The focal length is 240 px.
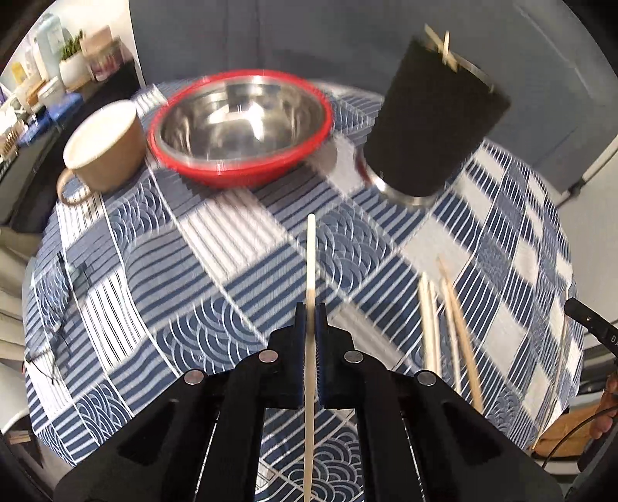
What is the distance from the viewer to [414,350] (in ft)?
0.615

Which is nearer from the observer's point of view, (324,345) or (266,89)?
(324,345)

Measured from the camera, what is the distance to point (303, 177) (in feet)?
0.787

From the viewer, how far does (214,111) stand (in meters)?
0.223

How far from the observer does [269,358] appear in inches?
3.01

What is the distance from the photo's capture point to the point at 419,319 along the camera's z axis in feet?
0.655

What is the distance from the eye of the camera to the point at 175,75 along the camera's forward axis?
0.945ft

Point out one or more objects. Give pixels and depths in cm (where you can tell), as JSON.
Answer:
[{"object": "red bowl", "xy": [240, 124], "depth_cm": 23.5}, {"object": "black cup", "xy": [433, 124], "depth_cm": 15.7}, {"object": "blue-and-white patterned tablecloth", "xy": [216, 247], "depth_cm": 19.7}, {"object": "tan mug", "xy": [104, 147]}, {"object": "pale chopstick", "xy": [310, 255]}]

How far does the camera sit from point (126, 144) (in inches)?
6.63

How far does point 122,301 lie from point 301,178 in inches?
8.46

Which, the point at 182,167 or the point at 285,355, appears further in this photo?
the point at 182,167

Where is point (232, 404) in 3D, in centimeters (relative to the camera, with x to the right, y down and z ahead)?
(-2.1, 4.3, 5.4)

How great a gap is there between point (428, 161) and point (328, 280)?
145 millimetres

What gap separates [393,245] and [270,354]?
0.597ft

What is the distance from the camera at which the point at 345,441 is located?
5.83 inches

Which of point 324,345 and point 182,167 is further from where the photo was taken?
point 182,167

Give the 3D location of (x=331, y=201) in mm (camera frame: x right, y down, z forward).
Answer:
(25, -50, 233)

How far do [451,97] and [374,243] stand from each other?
0.153 meters
